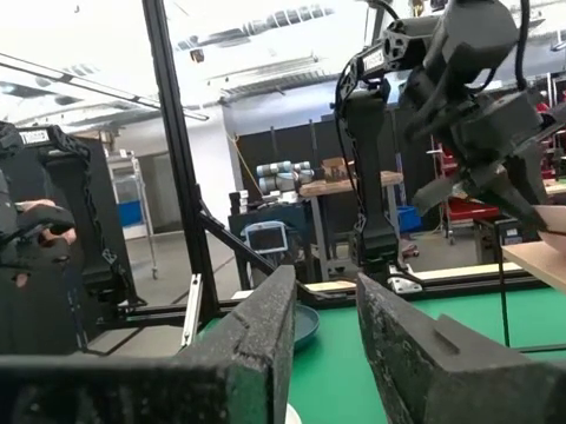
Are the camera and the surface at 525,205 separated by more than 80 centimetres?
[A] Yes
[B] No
[B] No
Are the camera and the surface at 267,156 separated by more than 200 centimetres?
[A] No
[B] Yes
[B] Yes
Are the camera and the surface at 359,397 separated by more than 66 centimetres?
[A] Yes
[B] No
[B] No
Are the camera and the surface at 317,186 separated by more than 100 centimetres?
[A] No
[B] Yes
[B] Yes
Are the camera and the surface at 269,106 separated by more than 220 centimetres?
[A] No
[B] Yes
[B] Yes
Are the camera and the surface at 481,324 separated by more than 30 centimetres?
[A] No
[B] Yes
[B] Yes
